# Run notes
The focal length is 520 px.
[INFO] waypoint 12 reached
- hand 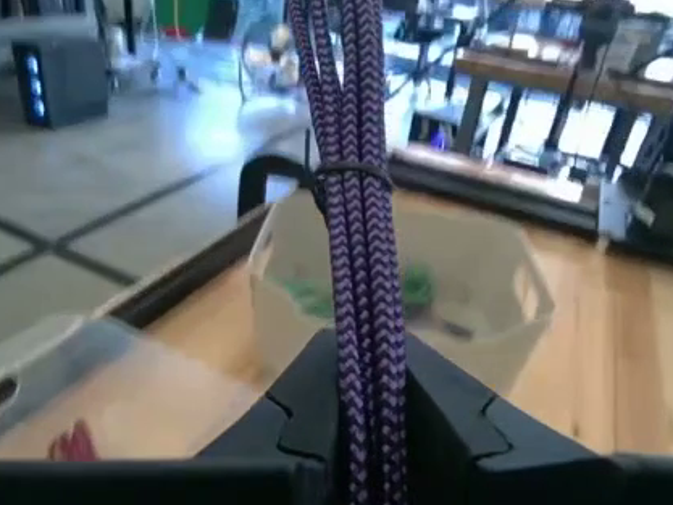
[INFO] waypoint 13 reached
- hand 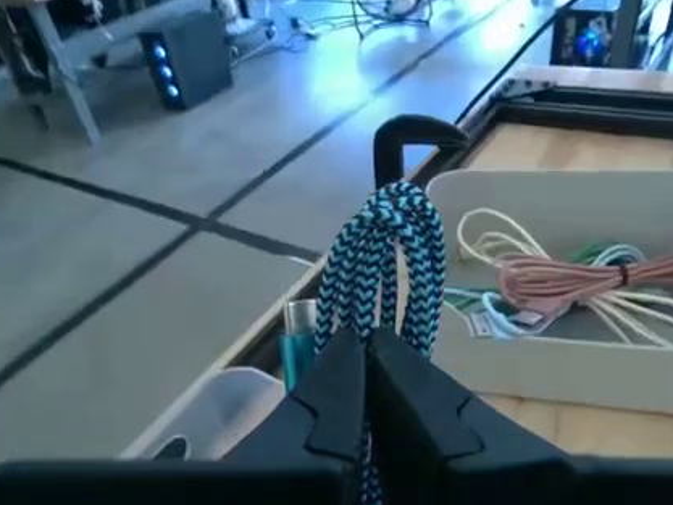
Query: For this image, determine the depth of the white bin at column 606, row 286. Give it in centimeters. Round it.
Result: 32 centimeters
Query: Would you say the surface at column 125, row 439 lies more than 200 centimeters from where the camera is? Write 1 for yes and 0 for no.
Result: 0
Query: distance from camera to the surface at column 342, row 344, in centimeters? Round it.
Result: 10 centimeters
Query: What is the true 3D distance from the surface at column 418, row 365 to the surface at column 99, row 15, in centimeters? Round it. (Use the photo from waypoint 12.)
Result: 443 centimeters
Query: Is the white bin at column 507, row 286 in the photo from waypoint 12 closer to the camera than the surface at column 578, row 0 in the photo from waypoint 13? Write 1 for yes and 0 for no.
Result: 1
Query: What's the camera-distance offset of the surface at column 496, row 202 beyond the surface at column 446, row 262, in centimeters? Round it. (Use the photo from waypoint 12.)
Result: 21 centimeters
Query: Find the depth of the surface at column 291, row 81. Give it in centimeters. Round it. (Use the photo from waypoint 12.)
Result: 436 centimeters
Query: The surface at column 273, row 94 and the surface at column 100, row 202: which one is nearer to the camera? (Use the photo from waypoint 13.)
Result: the surface at column 100, row 202
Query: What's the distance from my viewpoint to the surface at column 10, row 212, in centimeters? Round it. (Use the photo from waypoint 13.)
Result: 262 centimeters
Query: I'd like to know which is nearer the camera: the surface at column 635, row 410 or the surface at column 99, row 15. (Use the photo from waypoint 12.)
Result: the surface at column 635, row 410
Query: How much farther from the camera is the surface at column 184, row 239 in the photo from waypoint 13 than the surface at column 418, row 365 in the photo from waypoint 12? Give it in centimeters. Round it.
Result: 208 centimeters
